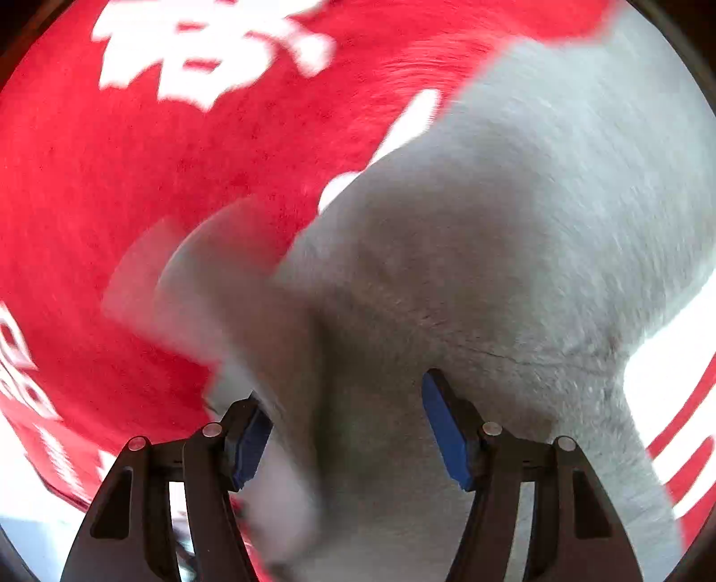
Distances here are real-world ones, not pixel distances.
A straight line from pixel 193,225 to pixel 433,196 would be 8 inches long.
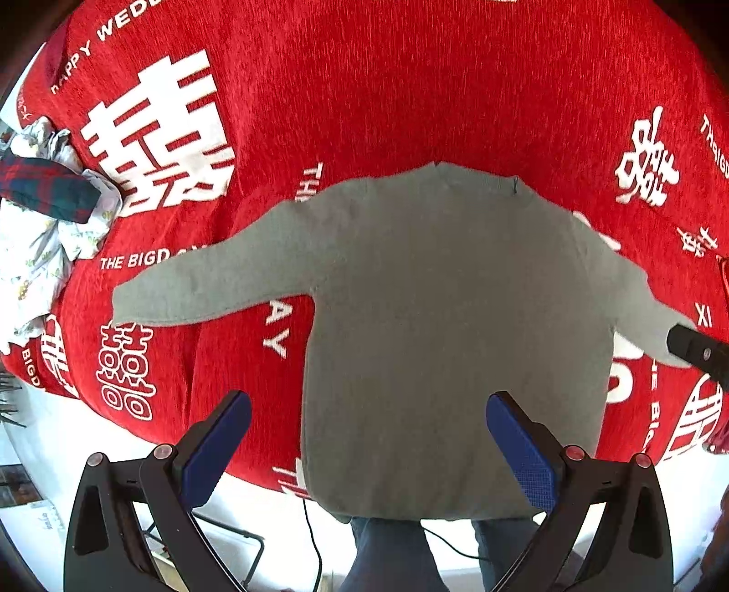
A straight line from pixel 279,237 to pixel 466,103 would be 12 inches long.
